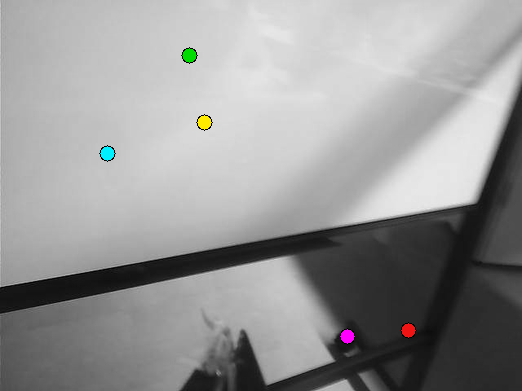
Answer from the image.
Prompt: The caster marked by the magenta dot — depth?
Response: 46.6 in

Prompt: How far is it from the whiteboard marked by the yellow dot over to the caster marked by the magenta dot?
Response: 39.2 in

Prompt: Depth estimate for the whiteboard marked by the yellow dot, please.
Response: 15.9 in

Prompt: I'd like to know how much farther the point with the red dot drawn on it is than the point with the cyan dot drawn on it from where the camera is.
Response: 36.1 in

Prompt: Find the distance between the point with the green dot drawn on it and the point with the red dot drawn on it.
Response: 49.2 in

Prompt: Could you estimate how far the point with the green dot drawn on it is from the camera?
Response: 14.4 in

